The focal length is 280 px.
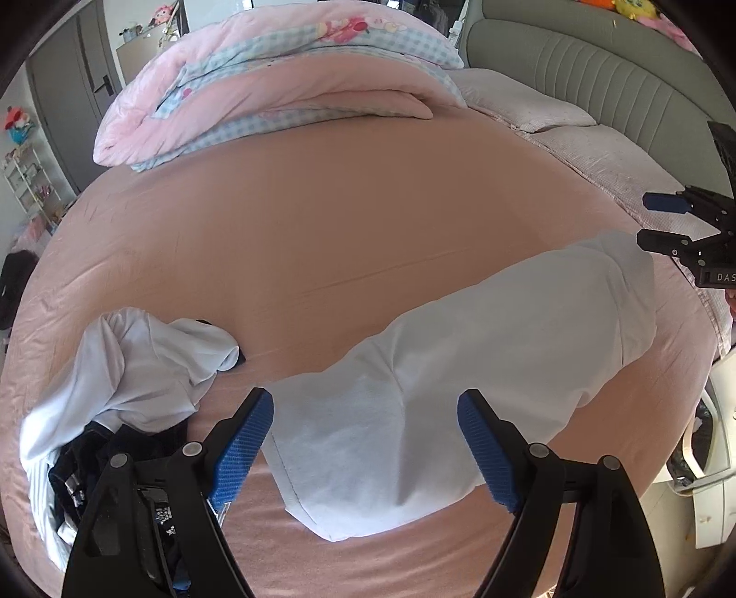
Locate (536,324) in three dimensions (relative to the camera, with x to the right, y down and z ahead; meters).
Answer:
(0.117, 0.007, 0.167)

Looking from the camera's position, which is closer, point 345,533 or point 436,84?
point 345,533

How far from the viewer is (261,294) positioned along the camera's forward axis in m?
0.28

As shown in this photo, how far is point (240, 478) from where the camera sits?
7.5cm

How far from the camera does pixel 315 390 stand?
14.6 centimetres

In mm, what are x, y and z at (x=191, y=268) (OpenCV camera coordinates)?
(-221, -60, 312)

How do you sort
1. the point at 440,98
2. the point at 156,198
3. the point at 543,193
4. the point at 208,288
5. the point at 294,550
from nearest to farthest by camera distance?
the point at 294,550
the point at 208,288
the point at 543,193
the point at 156,198
the point at 440,98

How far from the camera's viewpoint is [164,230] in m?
0.37

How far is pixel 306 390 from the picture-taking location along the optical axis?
0.14 meters

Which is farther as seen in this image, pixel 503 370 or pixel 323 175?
pixel 323 175

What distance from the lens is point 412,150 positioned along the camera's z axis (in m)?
0.46

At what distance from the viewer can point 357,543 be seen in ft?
0.49

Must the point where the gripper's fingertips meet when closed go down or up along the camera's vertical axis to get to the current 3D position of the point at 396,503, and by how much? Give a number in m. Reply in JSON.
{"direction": "down", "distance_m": 0.065}

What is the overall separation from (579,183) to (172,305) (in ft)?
2.41

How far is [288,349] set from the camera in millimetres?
244

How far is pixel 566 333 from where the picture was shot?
0.16 m

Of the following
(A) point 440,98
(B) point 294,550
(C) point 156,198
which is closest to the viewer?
(B) point 294,550

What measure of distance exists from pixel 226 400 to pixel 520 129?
841mm

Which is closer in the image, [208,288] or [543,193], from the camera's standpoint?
[208,288]

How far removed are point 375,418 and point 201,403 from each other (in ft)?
0.55

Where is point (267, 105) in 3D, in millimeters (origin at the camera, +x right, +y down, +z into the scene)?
(-212, -461, 470)

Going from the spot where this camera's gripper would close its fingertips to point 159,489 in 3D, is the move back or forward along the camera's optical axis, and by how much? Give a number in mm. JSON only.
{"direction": "back", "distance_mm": 78}

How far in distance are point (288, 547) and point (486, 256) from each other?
33.7 cm

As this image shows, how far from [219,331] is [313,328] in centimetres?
8.7

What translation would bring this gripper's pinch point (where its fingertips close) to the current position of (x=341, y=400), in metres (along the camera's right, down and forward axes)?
(-0.012, 0.010, 0.015)

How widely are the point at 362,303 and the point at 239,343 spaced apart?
0.12 meters

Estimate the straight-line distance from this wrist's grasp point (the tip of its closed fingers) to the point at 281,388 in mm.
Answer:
46
